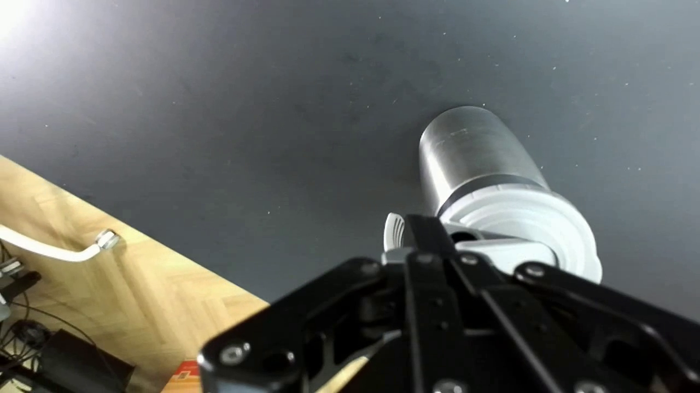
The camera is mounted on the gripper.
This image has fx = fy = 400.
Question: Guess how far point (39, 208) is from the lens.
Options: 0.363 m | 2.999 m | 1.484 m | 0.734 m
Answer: 1.484 m

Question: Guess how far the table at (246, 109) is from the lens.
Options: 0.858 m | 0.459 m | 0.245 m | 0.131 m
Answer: 0.459 m

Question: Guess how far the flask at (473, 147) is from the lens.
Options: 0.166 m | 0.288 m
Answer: 0.288 m

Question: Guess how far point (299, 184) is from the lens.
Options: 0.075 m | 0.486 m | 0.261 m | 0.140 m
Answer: 0.486 m

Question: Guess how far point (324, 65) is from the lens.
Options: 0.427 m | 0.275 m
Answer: 0.427 m

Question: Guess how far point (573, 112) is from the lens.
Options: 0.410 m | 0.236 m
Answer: 0.410 m

